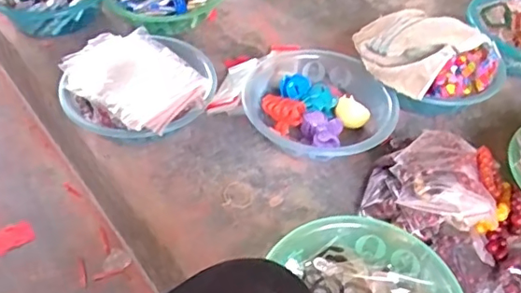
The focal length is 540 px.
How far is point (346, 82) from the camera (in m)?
0.846
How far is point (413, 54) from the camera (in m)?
0.885
